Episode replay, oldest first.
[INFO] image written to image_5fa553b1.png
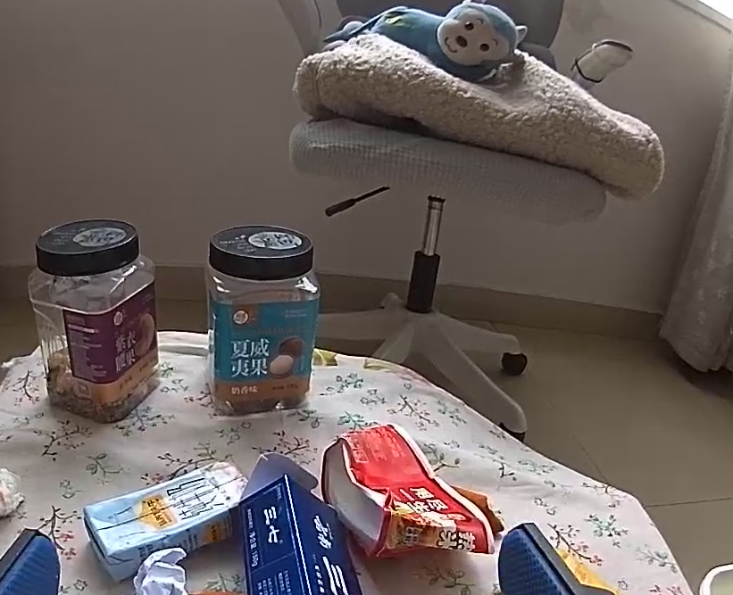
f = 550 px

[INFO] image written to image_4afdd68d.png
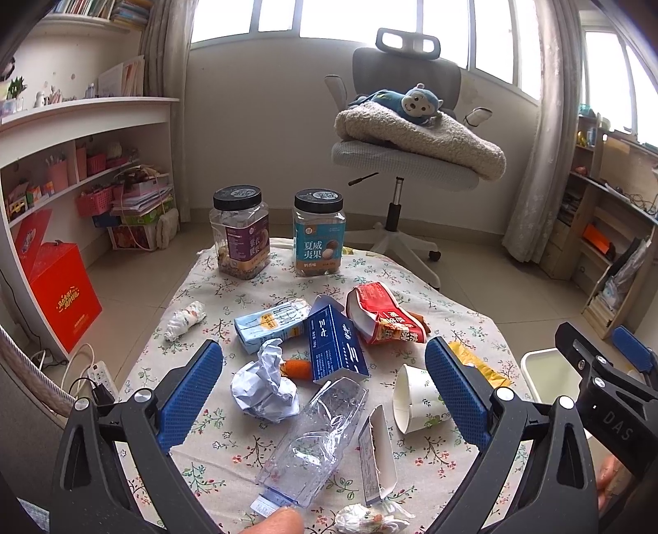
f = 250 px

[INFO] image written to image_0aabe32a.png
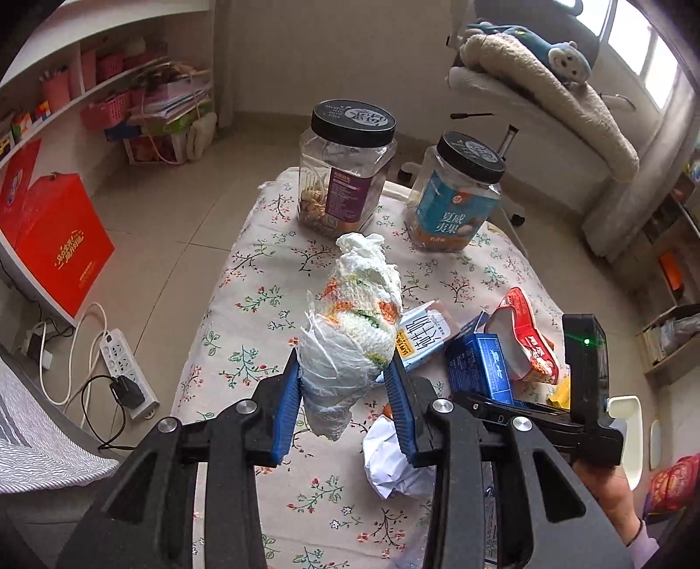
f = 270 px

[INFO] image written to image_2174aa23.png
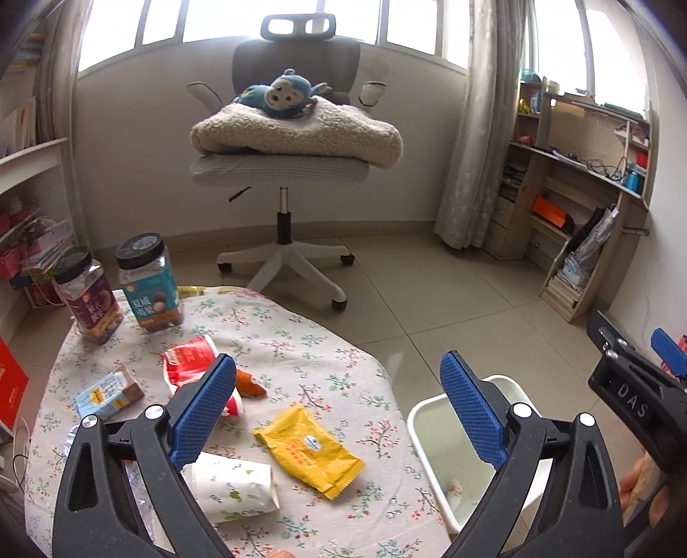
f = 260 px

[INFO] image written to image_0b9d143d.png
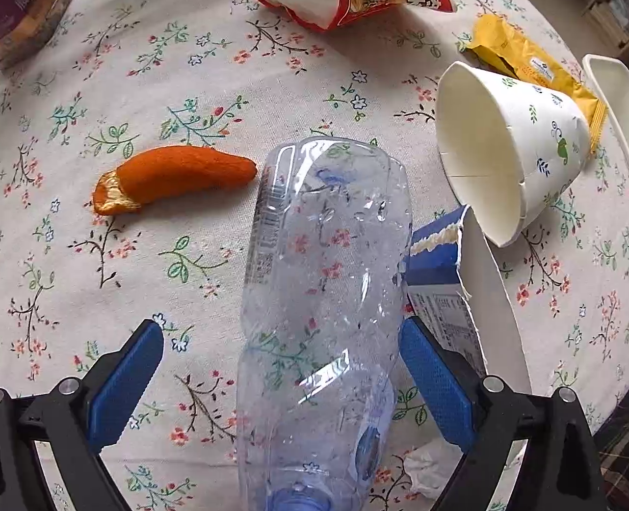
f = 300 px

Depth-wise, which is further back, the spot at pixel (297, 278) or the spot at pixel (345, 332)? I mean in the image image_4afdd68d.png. spot at pixel (297, 278)
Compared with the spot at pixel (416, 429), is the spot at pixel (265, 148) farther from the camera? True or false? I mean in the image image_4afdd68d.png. true
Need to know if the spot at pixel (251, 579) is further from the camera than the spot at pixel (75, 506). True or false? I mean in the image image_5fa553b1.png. false
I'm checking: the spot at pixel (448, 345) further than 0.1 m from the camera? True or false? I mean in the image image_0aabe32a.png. true
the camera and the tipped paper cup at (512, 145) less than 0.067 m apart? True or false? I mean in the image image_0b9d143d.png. false
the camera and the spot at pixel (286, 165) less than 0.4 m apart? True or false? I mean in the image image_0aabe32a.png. false
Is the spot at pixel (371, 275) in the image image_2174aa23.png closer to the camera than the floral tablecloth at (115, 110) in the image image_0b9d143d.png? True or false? false
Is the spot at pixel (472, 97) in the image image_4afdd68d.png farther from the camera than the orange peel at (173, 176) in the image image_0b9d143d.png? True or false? true
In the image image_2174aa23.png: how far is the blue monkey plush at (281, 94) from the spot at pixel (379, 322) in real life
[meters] 0.75
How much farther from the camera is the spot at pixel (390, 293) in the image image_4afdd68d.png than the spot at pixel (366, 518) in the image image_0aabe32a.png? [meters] 0.25
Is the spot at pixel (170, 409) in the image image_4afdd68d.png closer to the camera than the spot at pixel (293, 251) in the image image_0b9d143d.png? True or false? true
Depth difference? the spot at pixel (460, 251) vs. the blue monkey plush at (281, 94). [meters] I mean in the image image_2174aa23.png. 0.89
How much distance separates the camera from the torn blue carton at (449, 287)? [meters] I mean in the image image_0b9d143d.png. 0.09
